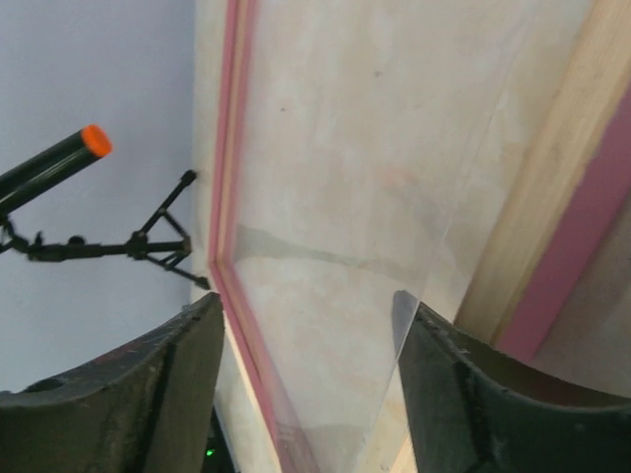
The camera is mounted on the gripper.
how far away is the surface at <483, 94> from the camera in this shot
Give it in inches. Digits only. 5.3
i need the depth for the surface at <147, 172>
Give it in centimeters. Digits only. 65.5
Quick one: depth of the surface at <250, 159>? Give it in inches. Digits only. 14.3
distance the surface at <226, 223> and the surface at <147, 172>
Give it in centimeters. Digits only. 29.4
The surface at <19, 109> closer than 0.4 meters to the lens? no
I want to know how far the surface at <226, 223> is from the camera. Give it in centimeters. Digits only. 42.7
